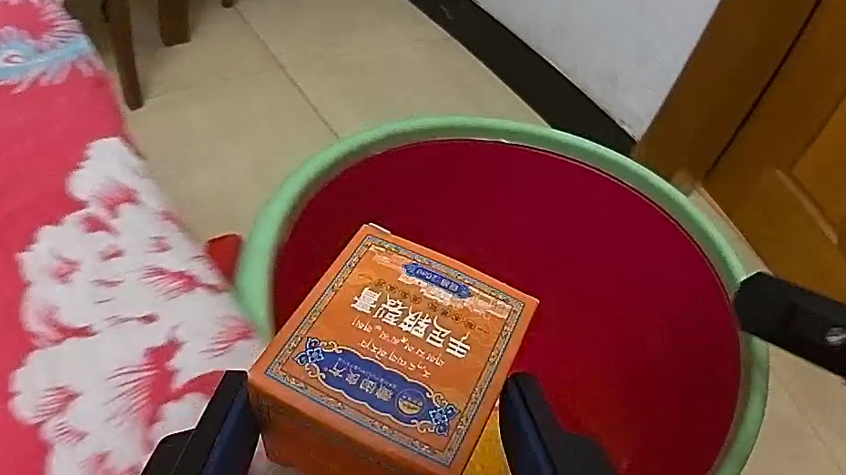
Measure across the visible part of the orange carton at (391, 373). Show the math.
Real size ≈ 4.4 cm
Edge pixels: (288, 321), (485, 420)
Apparent size = √((485 − 288)² + (420 − 321)²) = 220 px
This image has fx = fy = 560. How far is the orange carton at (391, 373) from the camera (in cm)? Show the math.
Distance from the camera = focal length × real size / apparent size = 560 × 4.4 / 220 = 11.2 cm
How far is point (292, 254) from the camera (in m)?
0.25
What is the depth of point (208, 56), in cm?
118.7
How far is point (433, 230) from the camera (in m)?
0.35
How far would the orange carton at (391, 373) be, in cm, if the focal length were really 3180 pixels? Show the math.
Distance from the camera = focal length × real size / apparent size = 3180 × 4.4 / 220 = 63.6 cm
